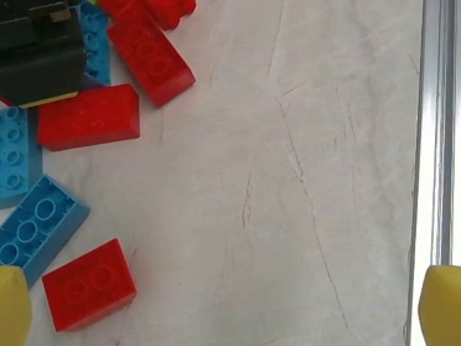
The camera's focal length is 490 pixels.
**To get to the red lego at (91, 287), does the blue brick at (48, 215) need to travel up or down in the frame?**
Down.

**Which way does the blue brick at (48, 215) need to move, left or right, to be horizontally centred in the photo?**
Right.

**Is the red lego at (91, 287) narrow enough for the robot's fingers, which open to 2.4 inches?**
Yes.

